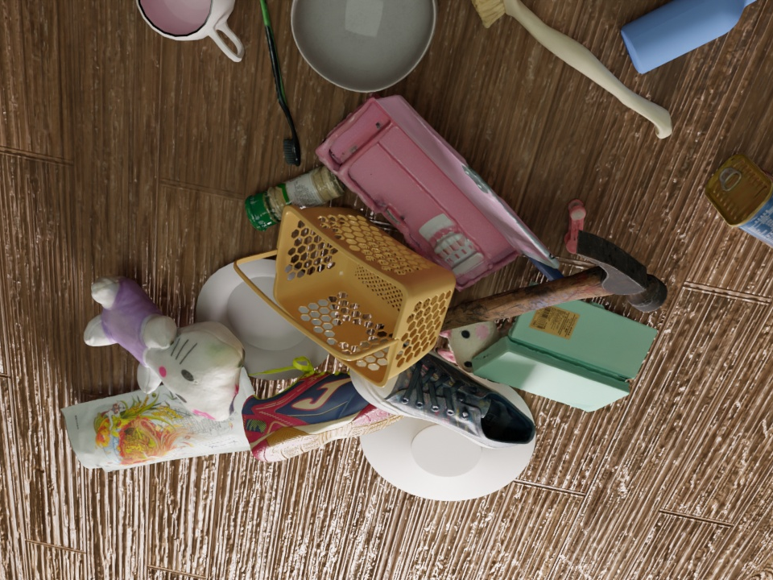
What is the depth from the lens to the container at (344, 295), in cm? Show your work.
Edges: (279, 222), (434, 344)
Real size across the view ~ 20.1 cm
Apparent size = sqrt((434 - 279)**2 + (344 - 222)**2) = 197 px
Focal length ~ 740 px
Depth = focal length * real size / apparent size = 740 * 20.1 / 197 = 75.5 cm
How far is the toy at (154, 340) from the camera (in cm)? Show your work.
Edges: (91, 319), (238, 391)
Real size across the view ~ 19.6 cm
Apparent size = sqrt((238 - 91)**2 + (391 - 319)**2) = 164 px
Depth = focal length * real size / apparent size = 740 * 19.6 / 164 = 88.4 cm
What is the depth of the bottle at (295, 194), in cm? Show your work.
Edges: (247, 218), (338, 179)
Real size across the view ~ 10.8 cm
Apparent size = sqrt((338 - 247)**2 + (218 - 179)**2) = 99 px
Depth = focal length * real size / apparent size = 740 * 10.8 / 99 = 80.7 cm
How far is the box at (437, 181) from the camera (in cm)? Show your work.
Edges: (369, 97), (540, 267)
Real size across the view ~ 24.3 cm
Apparent size = sqrt((540 - 369)**2 + (267 - 97)**2) = 241 px
Depth = focal length * real size / apparent size = 740 * 24.3 / 241 = 74.6 cm
